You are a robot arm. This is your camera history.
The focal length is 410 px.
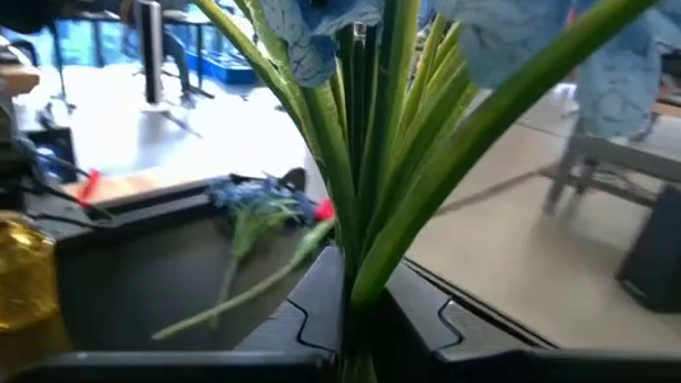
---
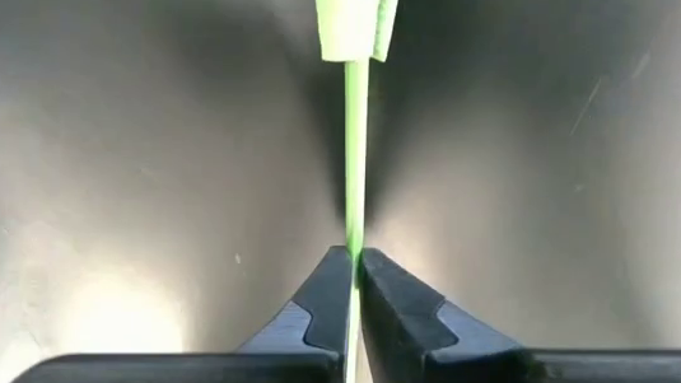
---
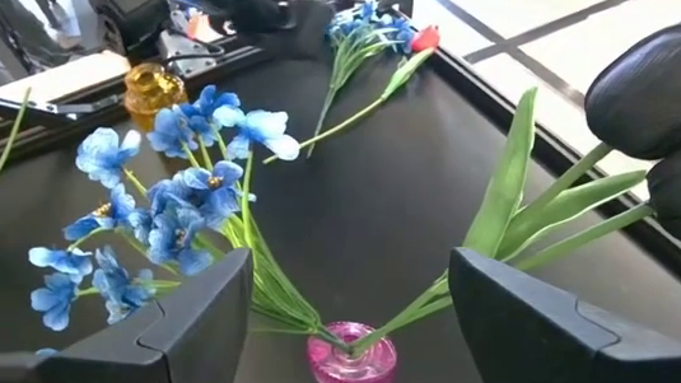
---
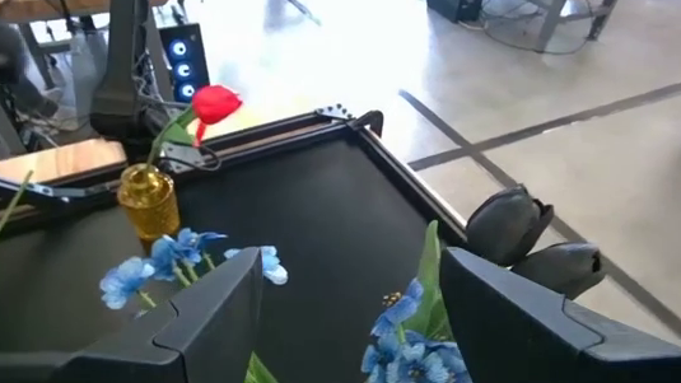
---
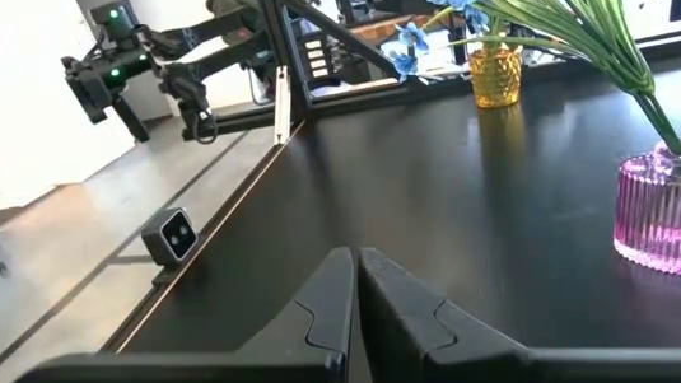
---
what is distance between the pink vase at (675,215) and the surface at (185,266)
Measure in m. 0.41 meters
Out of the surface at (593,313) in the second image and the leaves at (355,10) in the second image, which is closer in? The leaves at (355,10) in the second image
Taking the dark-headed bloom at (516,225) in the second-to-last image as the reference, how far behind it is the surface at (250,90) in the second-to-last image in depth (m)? 2.24 meters
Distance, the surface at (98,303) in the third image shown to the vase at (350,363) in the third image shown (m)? 0.28 meters
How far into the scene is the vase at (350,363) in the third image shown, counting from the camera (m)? 0.31 meters
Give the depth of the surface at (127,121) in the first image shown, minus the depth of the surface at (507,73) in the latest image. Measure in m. 2.76 meters
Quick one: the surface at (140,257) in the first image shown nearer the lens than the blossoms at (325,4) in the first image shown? No
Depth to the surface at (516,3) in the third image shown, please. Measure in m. 2.16 meters
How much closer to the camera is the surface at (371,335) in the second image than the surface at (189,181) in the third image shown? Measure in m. 0.09 meters
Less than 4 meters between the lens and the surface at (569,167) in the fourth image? Yes
